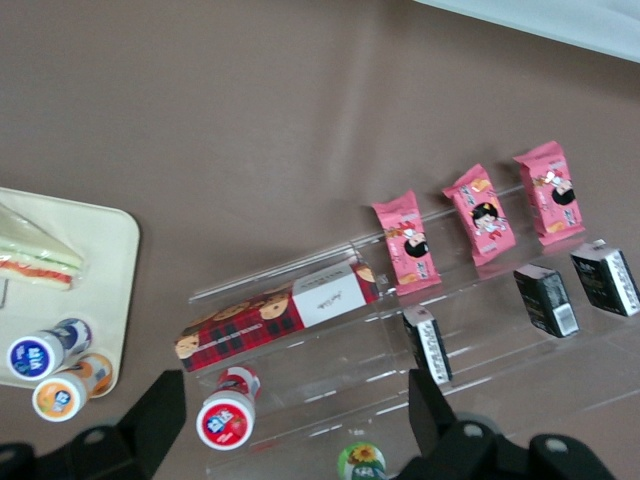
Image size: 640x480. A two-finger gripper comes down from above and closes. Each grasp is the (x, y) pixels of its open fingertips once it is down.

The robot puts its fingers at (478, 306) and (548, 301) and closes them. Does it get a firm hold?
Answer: No

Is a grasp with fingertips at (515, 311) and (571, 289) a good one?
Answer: Yes

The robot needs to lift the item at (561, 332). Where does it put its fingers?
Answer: [[507, 302], [577, 293]]

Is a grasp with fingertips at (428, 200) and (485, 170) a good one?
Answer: No

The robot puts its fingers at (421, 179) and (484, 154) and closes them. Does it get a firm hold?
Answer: No

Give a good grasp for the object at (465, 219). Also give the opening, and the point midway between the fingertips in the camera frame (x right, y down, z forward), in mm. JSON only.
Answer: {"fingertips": [[447, 233], [503, 201]], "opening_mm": 86, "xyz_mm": [200, -30, 509]}

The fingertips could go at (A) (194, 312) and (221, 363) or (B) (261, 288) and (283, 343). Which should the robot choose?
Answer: B

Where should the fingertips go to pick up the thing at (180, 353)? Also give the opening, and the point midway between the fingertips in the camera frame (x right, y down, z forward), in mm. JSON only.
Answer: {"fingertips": [[269, 284], [291, 339]], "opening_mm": 72, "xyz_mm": [-52, 86, 462]}

